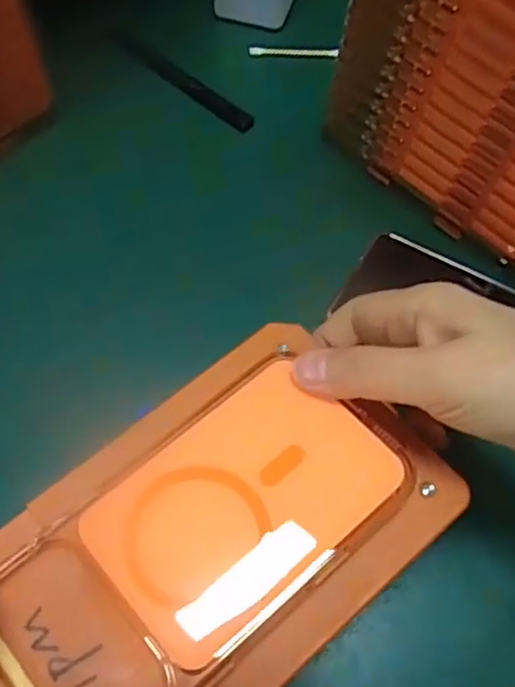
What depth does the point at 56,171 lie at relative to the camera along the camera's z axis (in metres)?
0.564

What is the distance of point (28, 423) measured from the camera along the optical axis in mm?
716

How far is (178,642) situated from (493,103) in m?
0.289

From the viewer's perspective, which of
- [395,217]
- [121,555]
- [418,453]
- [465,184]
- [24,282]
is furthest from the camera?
[24,282]

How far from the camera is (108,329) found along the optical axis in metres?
0.589

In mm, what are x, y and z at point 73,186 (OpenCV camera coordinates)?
(-165, -139, 569)

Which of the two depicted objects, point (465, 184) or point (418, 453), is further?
point (465, 184)

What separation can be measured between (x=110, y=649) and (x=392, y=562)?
110mm

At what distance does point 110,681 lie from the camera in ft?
0.674

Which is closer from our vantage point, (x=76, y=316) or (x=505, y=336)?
(x=505, y=336)

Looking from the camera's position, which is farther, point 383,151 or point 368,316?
point 383,151

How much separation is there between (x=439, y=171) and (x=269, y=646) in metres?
0.278

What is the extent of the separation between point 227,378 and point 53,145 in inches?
15.18

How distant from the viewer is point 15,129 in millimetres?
399

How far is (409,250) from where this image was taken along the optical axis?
0.387 metres

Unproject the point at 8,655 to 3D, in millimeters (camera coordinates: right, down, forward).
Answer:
(-87, 109, 207)

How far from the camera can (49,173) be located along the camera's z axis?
56.0 cm

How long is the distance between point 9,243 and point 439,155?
0.366m

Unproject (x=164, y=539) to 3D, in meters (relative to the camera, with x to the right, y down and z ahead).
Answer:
(-0.034, 0.072, 0.224)

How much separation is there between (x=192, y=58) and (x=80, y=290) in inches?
8.57

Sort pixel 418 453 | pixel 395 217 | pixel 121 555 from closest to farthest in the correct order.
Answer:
pixel 121 555 → pixel 418 453 → pixel 395 217

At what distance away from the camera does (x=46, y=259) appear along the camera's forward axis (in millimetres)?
566

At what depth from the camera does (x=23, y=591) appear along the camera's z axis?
8.57 inches
